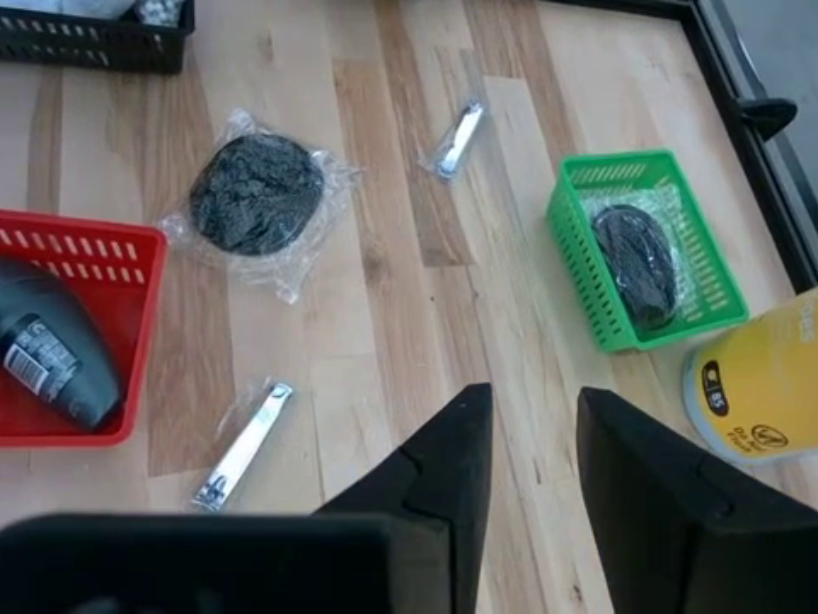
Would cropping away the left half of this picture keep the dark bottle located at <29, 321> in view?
no

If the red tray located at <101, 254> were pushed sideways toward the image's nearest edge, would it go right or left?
left

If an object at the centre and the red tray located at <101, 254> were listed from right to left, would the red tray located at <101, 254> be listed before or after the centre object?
after

